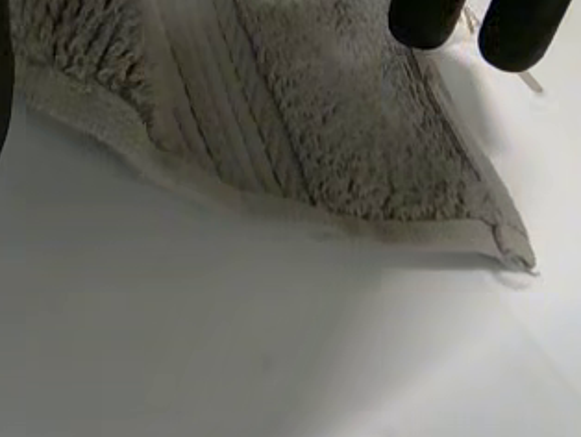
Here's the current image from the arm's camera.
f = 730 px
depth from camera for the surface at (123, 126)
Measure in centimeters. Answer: 13.4 cm
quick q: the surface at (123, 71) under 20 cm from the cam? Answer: yes
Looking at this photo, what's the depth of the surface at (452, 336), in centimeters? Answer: 15.1 cm
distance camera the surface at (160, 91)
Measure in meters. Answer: 0.146 m
